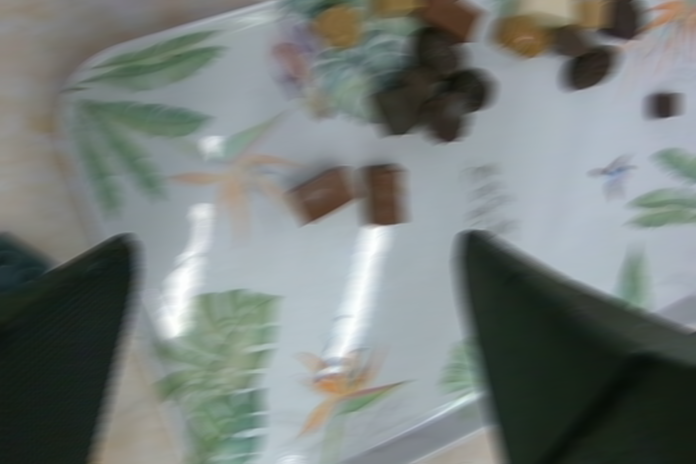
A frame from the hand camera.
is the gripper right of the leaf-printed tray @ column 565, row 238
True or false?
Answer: False.
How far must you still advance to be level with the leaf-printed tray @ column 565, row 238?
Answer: About 134 millimetres.
